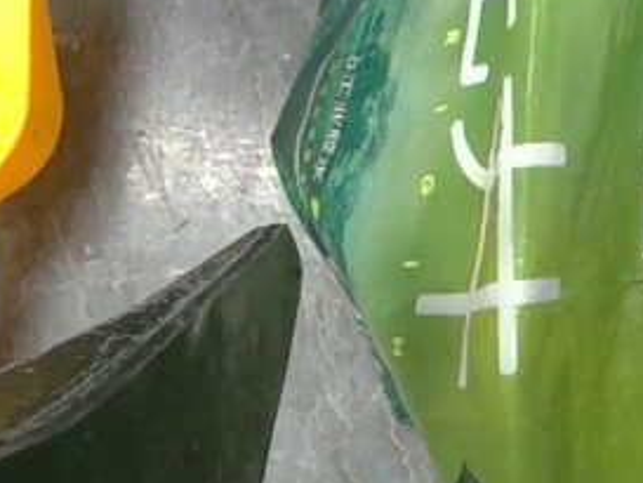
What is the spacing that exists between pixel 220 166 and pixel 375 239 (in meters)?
0.17

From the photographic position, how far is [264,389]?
0.465ft

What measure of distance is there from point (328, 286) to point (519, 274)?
7.84 inches

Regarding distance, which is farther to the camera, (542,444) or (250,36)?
(250,36)

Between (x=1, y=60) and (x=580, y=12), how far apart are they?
0.776ft

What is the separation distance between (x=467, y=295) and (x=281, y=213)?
0.641 feet

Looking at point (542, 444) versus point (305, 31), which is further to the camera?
point (305, 31)

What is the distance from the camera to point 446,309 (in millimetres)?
156

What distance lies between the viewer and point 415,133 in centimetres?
18.0

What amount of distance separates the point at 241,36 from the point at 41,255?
0.311ft

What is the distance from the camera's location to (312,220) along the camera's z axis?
21.7cm

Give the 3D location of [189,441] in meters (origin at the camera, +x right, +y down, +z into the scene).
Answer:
(-0.013, 0.021, 0.114)

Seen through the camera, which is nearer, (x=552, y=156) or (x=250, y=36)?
(x=552, y=156)

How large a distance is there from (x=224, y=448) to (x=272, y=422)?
0.02 m

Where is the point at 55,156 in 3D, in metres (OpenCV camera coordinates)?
(-0.084, -0.029, 0.357)

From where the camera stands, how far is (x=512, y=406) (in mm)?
137

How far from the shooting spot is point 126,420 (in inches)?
3.92

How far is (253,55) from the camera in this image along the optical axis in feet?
1.17

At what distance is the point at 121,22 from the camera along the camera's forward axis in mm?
365

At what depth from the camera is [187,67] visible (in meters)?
0.36

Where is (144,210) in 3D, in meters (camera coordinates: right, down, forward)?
(-0.054, -0.011, 0.349)
